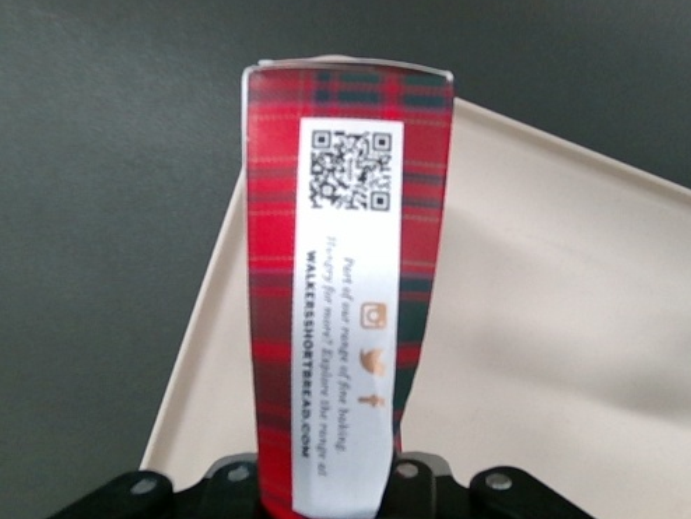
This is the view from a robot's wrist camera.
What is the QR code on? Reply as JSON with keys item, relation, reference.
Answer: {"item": "QR code", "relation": "on", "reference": "white panel"}
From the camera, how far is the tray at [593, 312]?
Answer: Somewhere near 27.6 cm.
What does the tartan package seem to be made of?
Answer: It seems to be made of printed cardboard.
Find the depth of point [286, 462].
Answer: The camera is 10.0 cm from point [286, 462].
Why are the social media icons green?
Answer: The social media icons aren't green; they are an orange-gold colour.
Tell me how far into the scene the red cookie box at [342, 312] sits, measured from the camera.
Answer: It's about 9.3 cm away.
